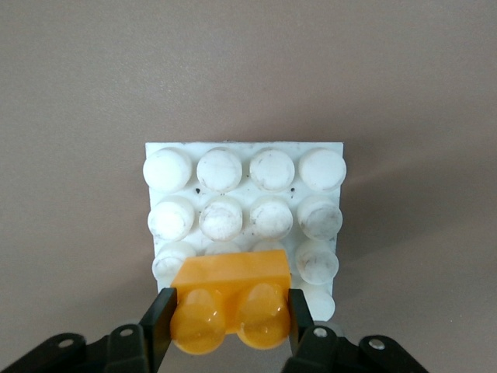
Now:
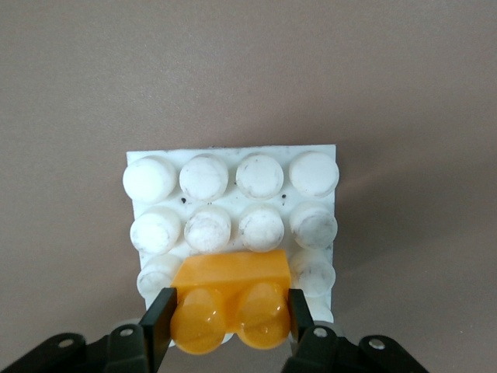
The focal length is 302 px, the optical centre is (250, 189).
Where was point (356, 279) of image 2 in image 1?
[357, 269]
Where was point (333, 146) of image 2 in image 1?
[341, 144]
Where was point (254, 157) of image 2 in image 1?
[267, 152]
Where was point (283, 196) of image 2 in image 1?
[292, 189]
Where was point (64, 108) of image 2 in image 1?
[87, 99]
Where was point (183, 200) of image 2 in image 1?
[197, 190]
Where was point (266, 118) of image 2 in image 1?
[279, 115]
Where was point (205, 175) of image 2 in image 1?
[221, 167]
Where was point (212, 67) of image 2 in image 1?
[230, 65]
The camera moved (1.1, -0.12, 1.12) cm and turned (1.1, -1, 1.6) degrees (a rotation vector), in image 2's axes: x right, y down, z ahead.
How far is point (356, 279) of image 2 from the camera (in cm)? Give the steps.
Same point in image 1: (357, 269)
Lens distortion: small
Without the rotation = (357, 269) rotated by (-1.1, 1, -1.6) degrees = (366, 273)
Disparity in x = 366 − 356 = 10 px
Pixels from centre = 366 − 250 = 116 px
Depth = (focal length × move right − pixels from centre × move ahead) / disparity = (302 × 1.1 − 116 × 1.12) / 10 = (332.2 − 129.92) / 10 = 202.28 / 10 = 20.2 cm
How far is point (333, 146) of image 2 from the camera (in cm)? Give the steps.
Same point in image 1: (341, 144)
Lens distortion: small
Without the rotation = (341, 144) rotated by (-1.1, 1, -1.6) degrees = (345, 147)
Disparity in x = 345 − 333 = 12 px
Pixels from centre = 345 − 250 = 95 px
Depth = (focal length × move right − pixels from centre × move ahead) / disparity = (302 × 1.1 − 95 × 1.12) / 12 = (332.2 − 106.4) / 12 = 225.8 / 12 = 18.8 cm
